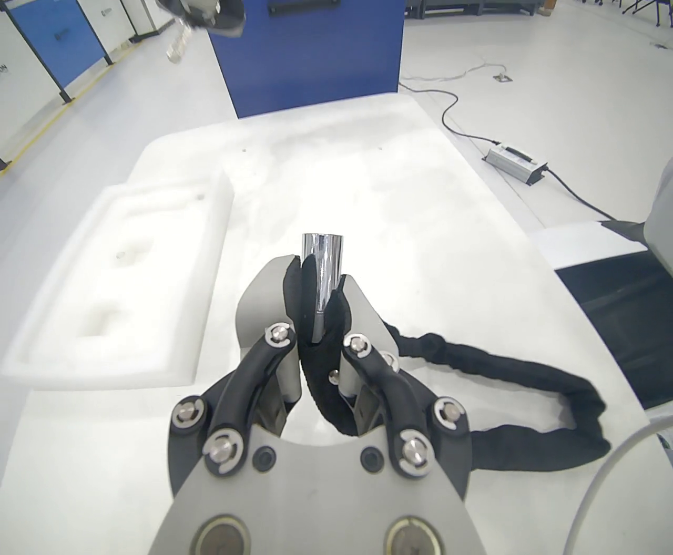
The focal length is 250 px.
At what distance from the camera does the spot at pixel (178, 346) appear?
approximately 23 cm
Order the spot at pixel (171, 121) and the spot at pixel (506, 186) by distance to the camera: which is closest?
the spot at pixel (506, 186)
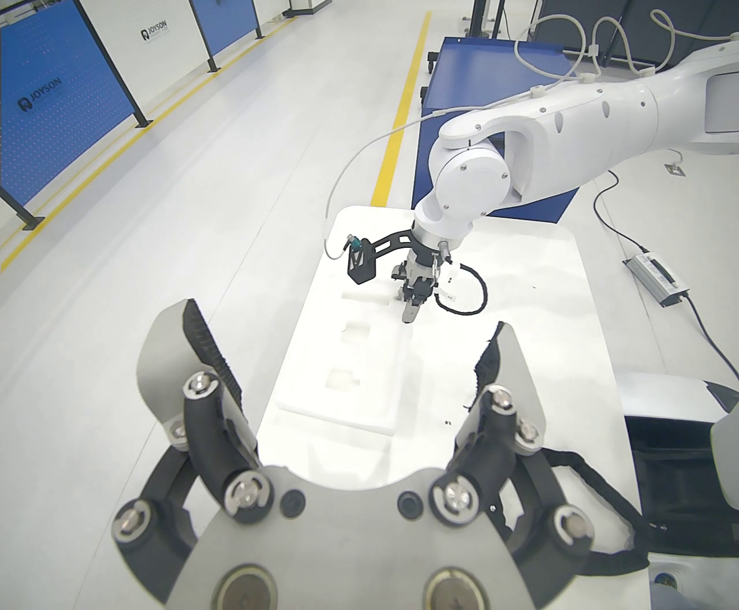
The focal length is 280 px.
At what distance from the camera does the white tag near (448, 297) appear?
approximately 58 cm
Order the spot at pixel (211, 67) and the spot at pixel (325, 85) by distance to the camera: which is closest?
the spot at pixel (325, 85)
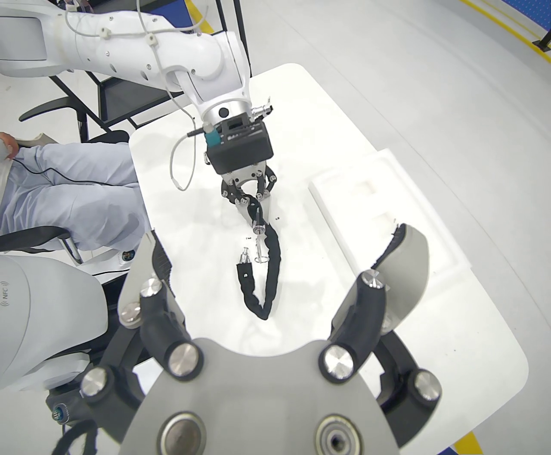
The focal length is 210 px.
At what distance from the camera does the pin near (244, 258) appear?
approximately 46 cm
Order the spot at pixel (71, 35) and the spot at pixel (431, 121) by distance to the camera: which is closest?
the spot at pixel (71, 35)
